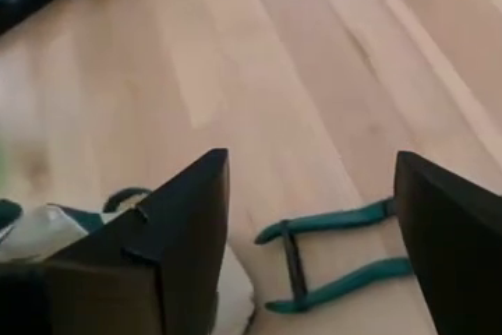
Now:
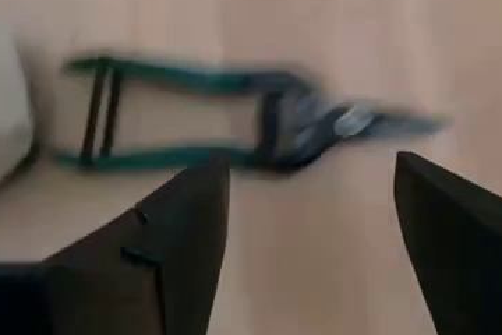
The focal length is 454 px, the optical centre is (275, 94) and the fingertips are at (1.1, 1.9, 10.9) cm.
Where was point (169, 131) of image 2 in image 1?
[343, 264]
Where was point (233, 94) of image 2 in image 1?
[378, 220]
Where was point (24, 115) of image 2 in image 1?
[248, 284]
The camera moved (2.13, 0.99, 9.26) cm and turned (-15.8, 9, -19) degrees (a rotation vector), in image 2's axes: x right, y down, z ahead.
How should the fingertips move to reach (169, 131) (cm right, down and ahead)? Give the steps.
In image 1: (343, 264)
Lens distortion: small
Without the rotation = (343, 264) rotated by (15.8, -9, 19) degrees = (235, 134)
Parallax in x = 235 - 169 = 66 px
Pixels from centre = 235 - 275 = -40 px
Depth = (focal length · move right - pixels from centre · move ahead) / parallax = (454 · 2.13 - (-40) · 9.26) / 66 = (967.02 - (-370.4)) / 66 = 1337.42 / 66 = 20.3 cm
Right of the camera = (x - centre x) · depth / focal length = (169 - 275) · 20.3 / 454 = -4.7 cm
Down from the camera = (y - centre y) · depth / focal length = (131 - 94) · 20.3 / 454 = 1.7 cm
Offset = (right, down, depth) - fingertips = (-4.7, 1.7, 20.3) - (1.1, 1.9, 10.9) = (-5.8, -0.2, 9.4) cm
Between the fingers? no
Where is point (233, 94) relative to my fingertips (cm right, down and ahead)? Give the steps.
In image 1: (378, 220)
Lens distortion: small
Without the rotation = (378, 220) rotated by (15.8, -9, 19) degrees = (279, 106)
Parallax in x = 279 - 233 = 46 px
Pixels from centre = 279 - 275 = 4 px
Depth = (focal length · move right - pixels from centre · move ahead) / parallax = (454 · 2.13 - 4 · 9.26) / 46 = (967.02 - 37.04) / 46 = 929.98 / 46 = 20.2 cm
Right of the camera = (x - centre x) · depth / focal length = (233 - 275) · 20.2 / 454 = -1.9 cm
Down from the camera = (y - centre y) · depth / focal length = (94 - 94) · 20.2 / 454 = 0.0 cm
Offset = (right, down, depth) - fingertips = (-1.9, 0.0, 20.2) - (1.1, 1.9, 10.9) = (-3.0, -1.9, 9.3) cm
Between the fingers? no
